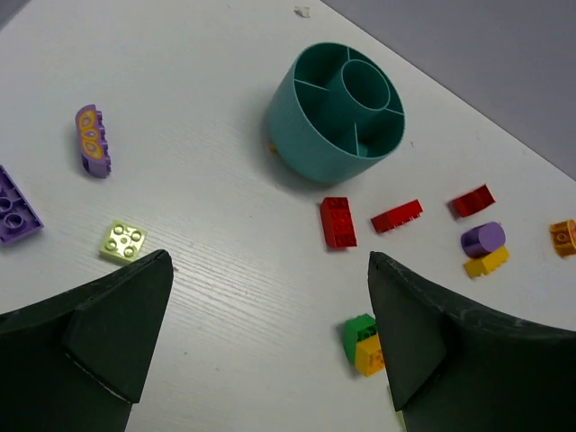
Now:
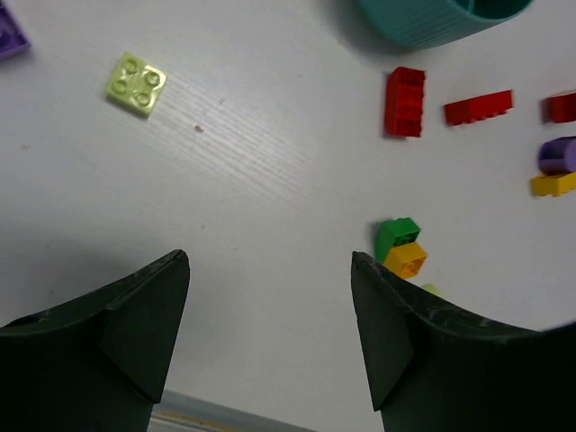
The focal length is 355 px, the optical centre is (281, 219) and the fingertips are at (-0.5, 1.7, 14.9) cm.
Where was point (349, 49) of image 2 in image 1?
[285, 191]
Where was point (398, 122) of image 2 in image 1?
[336, 238]
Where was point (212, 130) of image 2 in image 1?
[186, 268]
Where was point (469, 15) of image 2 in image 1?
[359, 157]
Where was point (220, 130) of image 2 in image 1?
[192, 267]
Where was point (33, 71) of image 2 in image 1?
[43, 246]
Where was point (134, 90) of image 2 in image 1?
[121, 246]
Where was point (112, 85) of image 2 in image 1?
[104, 245]
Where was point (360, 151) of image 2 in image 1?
[311, 265]
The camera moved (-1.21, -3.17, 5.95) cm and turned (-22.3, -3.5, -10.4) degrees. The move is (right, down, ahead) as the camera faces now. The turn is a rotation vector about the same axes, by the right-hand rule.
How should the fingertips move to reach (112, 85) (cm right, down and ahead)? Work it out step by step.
In image 1: (104, 245)
Lens distortion: small
Corrected for the turn = (104, 245) rotated by (22.3, 3.5, 10.4) degrees = (131, 72)
Shift in x = 131 - 112 = 19 px
Pixels from centre = 131 - 281 = -150 px
Depth = (focal length * move right - pixels from centre * move ahead) / shift = (355 * (-1.21) - (-150) * 5.95) / 19 = (-429.55 - (-892.5)) / 19 = 462.95 / 19 = 24.4 cm
Right of the camera: about -11.7 cm
Down from the camera: about -9.3 cm
Offset = (right, down, depth) - fingertips = (-11.7, -9.3, 24.4) - (-0.5, 1.7, 14.9) = (-11.2, -11.0, 9.5) cm
Between the fingers? no
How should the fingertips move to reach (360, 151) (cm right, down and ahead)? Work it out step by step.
In image 1: (311, 265)
Lens distortion: small
Corrected for the turn = (311, 265) rotated by (22.3, 3.5, 10.4) degrees = (338, 132)
Shift in x = 338 - 360 = -22 px
Pixels from centre = 338 - 281 = 57 px
Depth = (focal length * move right - pixels from centre * move ahead) / shift = (355 * (-1.21) - 57 * 5.95) / (-22) = (-429.55 - 339.15) / (-22) = -768.7 / (-22) = 34.9 cm
Right of the camera = (x - centre x) * depth / focal length = (360 - 281) * 34.9 / 355 = 7.8 cm
Down from the camera = (y - centre y) * depth / focal length = (151 - 219) * 34.9 / 355 = -6.7 cm
Offset = (right, down, depth) - fingertips = (7.8, -6.7, 34.9) - (-0.5, 1.7, 14.9) = (8.3, -8.4, 20.0) cm
Between the fingers? no
